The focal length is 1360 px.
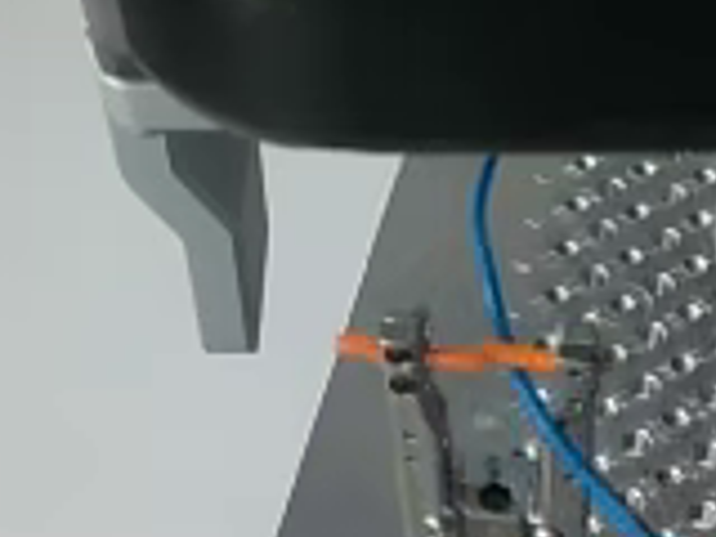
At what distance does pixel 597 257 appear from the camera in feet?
1.397

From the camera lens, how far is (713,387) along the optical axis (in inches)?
15.35

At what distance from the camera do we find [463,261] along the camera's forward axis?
431 millimetres

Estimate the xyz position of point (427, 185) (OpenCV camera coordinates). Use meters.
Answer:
(0.023, -0.028, 0.456)

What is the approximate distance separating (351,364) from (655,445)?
9.3cm

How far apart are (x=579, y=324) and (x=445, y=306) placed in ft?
0.136

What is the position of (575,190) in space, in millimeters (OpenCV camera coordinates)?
(72, -26, 447)

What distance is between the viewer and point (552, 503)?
8.75 inches

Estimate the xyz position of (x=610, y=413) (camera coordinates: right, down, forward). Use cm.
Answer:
(7.3, 4.2, 38.9)

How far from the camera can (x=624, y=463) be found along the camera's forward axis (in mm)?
374

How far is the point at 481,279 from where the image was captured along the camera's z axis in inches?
16.61

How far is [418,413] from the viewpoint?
0.211 meters

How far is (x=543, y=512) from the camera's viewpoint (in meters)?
0.225

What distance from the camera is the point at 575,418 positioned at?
207 mm
